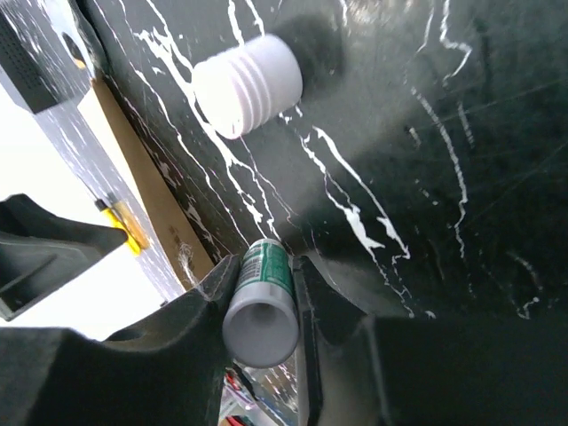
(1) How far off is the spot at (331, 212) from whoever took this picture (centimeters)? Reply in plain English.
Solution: The distance between the lens and the spot at (331, 212) is 12.4 cm.
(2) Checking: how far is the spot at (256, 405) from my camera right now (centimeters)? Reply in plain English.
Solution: The camera is separated from the spot at (256, 405) by 63.2 cm.
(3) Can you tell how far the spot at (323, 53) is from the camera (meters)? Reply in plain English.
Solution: The spot at (323, 53) is at a depth of 0.088 m.
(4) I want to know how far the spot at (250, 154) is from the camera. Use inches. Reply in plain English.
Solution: From where the picture was taken, the spot at (250, 154) is about 5.6 in away.
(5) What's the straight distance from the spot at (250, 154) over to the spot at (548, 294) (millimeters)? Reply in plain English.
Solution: A string stretched from the spot at (250, 154) to the spot at (548, 294) would measure 101 mm.
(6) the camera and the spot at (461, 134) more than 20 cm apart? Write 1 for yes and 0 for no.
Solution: 0
